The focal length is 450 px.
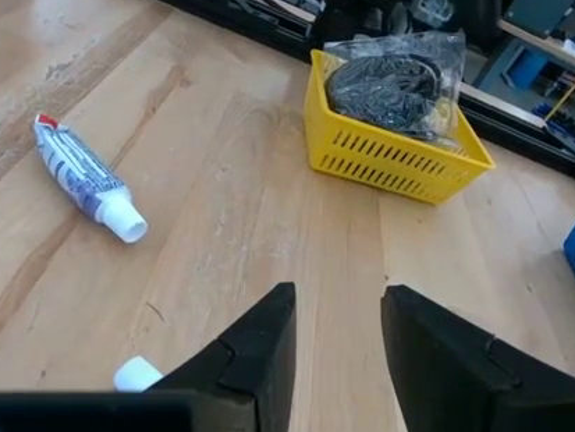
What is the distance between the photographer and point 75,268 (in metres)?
0.22

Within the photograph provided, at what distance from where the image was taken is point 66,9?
408 mm

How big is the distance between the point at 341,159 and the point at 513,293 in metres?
0.17

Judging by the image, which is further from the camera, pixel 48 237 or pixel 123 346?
pixel 48 237

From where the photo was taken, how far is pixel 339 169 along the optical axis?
36.1cm

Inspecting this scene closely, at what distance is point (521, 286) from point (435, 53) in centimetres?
19.3

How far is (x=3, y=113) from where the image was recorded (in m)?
0.28

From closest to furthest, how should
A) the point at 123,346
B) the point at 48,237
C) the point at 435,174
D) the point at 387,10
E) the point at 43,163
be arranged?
the point at 123,346 → the point at 48,237 → the point at 43,163 → the point at 435,174 → the point at 387,10

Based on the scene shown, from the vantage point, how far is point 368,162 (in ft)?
1.16

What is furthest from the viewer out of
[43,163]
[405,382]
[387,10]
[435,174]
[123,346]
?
[387,10]

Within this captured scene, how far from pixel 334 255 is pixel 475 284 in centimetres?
11.6

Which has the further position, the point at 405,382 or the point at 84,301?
the point at 84,301

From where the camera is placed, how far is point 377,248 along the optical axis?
12.69 inches

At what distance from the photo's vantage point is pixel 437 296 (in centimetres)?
30.9

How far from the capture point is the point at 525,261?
38.4cm

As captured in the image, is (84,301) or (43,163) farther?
(43,163)

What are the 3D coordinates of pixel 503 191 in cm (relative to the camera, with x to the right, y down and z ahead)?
(22.4, -2.5, 46.8)

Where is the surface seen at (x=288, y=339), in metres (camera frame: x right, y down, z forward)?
(0.000, 0.023, 0.083)

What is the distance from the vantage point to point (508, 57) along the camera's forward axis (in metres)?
1.95

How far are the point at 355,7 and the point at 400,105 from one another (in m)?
0.19

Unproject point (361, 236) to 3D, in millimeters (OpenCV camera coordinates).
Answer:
(53, 15, 326)

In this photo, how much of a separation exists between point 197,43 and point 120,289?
308 millimetres

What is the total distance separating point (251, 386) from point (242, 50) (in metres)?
0.47
